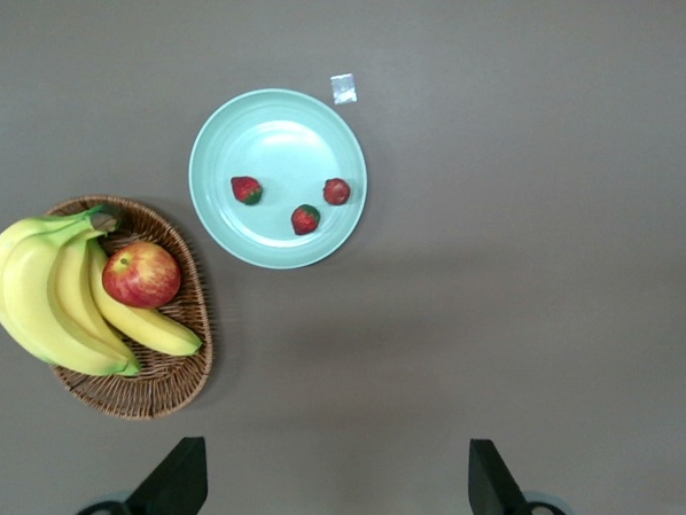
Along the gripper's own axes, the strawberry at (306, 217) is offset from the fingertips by 5.8 cm left, 10.3 cm up and 34.7 cm forward.
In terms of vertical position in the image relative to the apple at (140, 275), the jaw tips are further down.
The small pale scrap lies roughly 43.5 cm from the fingertips.
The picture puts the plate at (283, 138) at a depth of 50.6 cm.
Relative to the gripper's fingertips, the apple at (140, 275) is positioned 23.3 cm left, 4.0 cm up and 31.3 cm forward.
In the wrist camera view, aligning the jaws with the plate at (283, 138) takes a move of 8.5 cm left and 19.4 cm up.
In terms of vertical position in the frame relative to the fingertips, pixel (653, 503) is further down.
